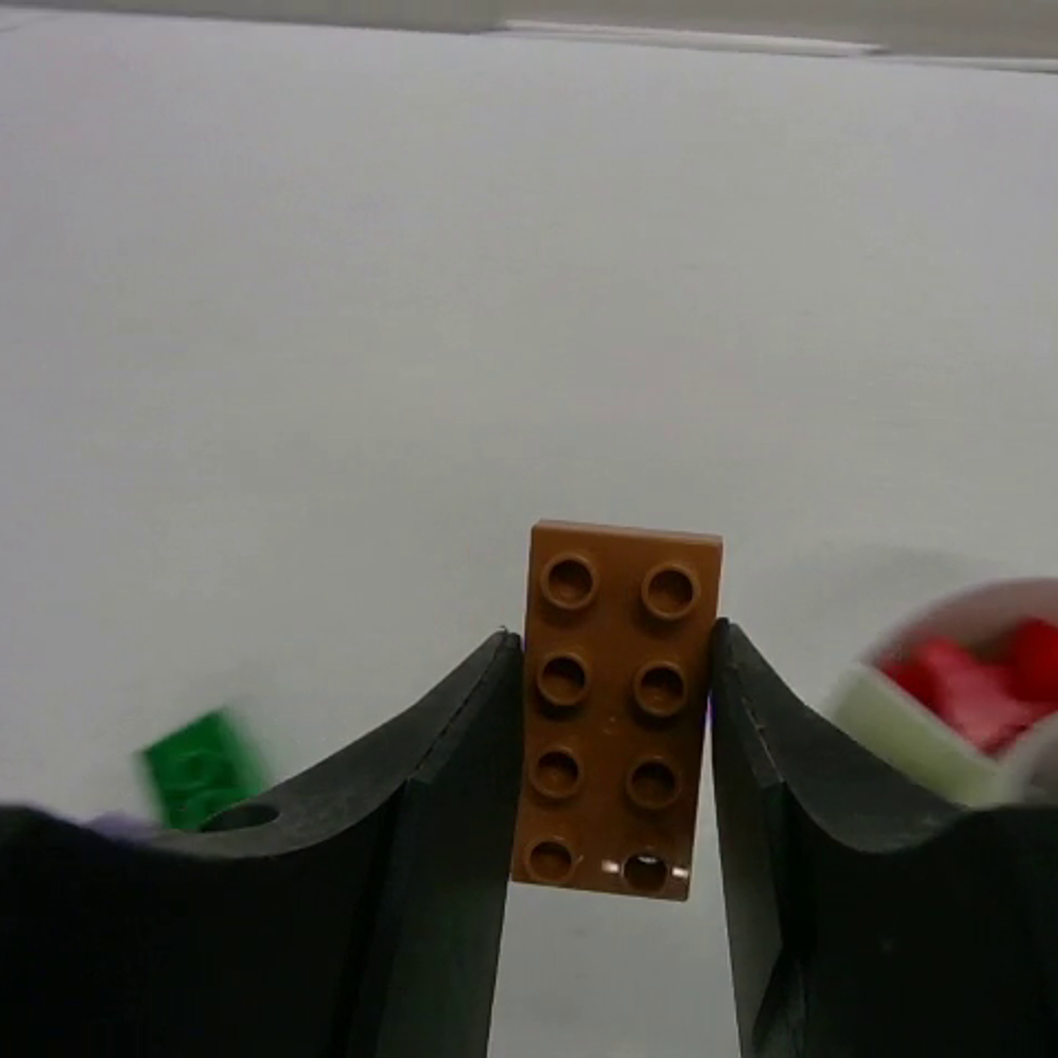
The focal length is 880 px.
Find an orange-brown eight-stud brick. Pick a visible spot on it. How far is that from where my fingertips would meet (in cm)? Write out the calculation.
Where the fingertips would meet: pixel (619, 648), depth: about 14.9 cm
Orange-brown eight-stud brick: pixel (624, 600), depth: about 14.0 cm
Ahead = object depth - fingertip depth = 14.0 - 14.9 = -0.9 cm
Right of the fingertips: about 0.1 cm
Down from the fingertips: about -0.9 cm
Distance = sqrt(ahead^2 + right^2 + down^2) = sqrt((-0.9)^2 + 0.1^2 + (-0.9)^2) = 1.3 cm
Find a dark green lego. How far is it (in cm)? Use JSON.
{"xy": [201, 770], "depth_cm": 29.9}
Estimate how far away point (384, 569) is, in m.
0.351
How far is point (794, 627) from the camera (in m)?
0.334
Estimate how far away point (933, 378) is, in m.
0.383
